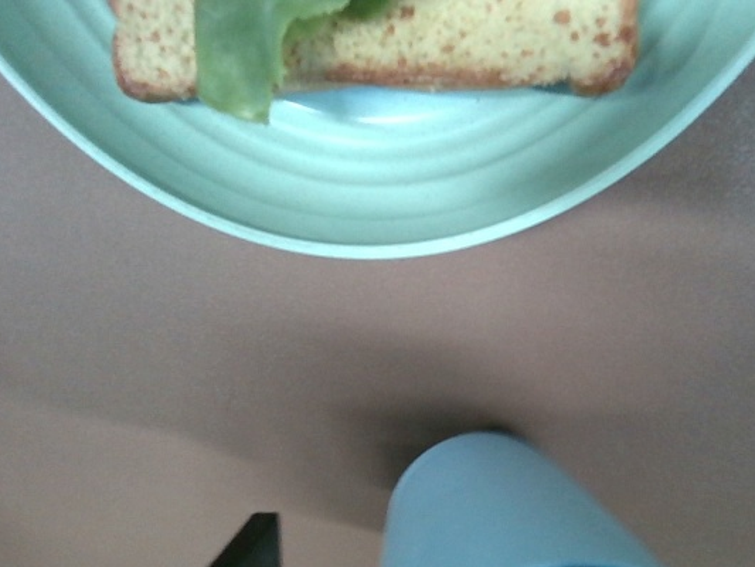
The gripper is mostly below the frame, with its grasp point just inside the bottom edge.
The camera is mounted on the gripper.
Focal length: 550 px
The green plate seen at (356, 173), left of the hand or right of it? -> left
